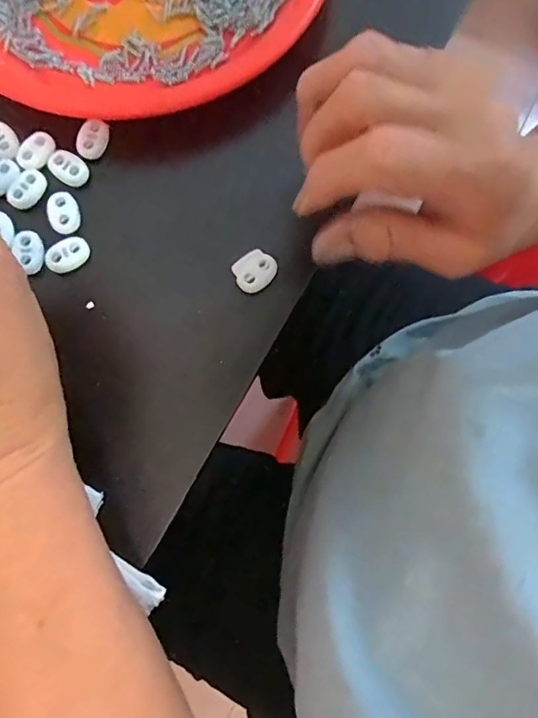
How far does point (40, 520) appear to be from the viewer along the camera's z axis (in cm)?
18.0

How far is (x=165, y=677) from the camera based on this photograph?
20.7cm

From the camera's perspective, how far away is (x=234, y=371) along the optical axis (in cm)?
30.8

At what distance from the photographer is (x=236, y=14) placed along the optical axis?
0.924 feet

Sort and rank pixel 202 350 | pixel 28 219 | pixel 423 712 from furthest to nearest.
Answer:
pixel 202 350 > pixel 28 219 > pixel 423 712

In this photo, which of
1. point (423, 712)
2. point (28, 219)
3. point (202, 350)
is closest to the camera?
point (423, 712)

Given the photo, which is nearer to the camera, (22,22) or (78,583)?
(78,583)

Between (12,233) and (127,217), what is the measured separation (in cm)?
6.1

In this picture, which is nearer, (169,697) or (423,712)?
(423,712)

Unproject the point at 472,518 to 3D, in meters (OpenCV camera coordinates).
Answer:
(0.077, 0.060, 0.192)

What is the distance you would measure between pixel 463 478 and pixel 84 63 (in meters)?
0.29

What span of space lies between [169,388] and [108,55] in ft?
0.62

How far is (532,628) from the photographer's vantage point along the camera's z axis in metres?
0.16

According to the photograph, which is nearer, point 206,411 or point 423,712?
point 423,712

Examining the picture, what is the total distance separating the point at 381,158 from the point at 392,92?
2.8 centimetres

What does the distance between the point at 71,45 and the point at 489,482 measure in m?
0.31

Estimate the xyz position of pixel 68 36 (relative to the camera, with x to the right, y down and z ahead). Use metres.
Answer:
(-0.112, -0.181, 0.284)

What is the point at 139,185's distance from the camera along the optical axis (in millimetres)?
290

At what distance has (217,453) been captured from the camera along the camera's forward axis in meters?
0.50

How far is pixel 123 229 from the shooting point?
28.8 centimetres

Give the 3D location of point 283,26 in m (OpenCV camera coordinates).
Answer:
(0.008, -0.179, 0.273)

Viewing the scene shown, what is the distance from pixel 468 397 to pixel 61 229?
0.714 feet

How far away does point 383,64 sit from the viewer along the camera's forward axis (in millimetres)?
198
